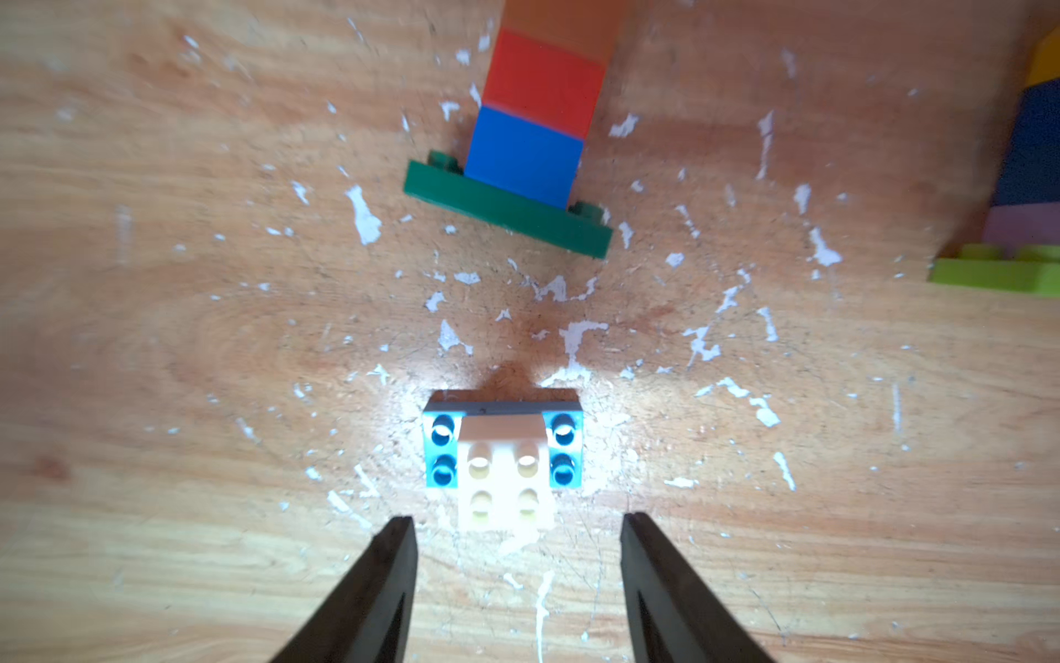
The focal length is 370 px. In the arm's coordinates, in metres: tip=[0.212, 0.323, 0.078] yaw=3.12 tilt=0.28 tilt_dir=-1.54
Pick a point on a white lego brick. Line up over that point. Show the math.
White lego brick: pixel (505, 482)
Going straight down, the gripper lands at: (522, 466)
Offset right in the picture ≈ -0.005 m
Offset up in the picture ≈ -0.005 m
Picture right, in the arm's axes = (cos(yaw), sin(yaw)) = (cos(3.12), sin(3.12)) = (-1.000, 0.022)
Picture up, in the arm's axes = (-sin(yaw), cos(yaw)) = (-0.022, -1.000)
Move = offset right · picture right + offset up · picture up = -0.005 · (-1.000, 0.022) + (-0.005) · (-0.022, -1.000) = (0.005, 0.005) m
New position = tip + move = (0.212, 0.323) + (0.005, 0.005) = (0.217, 0.328) m
Length of the move = √(0.005² + 0.005²) = 0.007 m
Lined up already (within 0.02 m)? 0.007 < 0.02, so yes
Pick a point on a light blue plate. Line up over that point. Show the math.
Light blue plate: pixel (442, 452)
Going straight down, the gripper lands at: (522, 466)
Offset right in the picture ≈ -0.032 m
Offset up in the picture ≈ -0.007 m, ignoring height (the point only appears above the landing spot because of the viewpoint)
Picture right, in the arm's axes = (cos(yaw), sin(yaw)) = (cos(3.12), sin(3.12)) = (-1.000, 0.022)
Picture up, in the arm's axes = (-sin(yaw), cos(yaw)) = (-0.022, -1.000)
Move = offset right · picture right + offset up · picture up = -0.032 · (-1.000, 0.022) + (-0.007) · (-0.022, -1.000) = (0.032, 0.006) m
New position = tip + move = (0.212, 0.323) + (0.032, 0.006) = (0.244, 0.329) m
Length of the move = √(0.032² + 0.006²) = 0.033 m
Lined up already (within 0.02 m)? 0.033 ≥ 0.02, so no
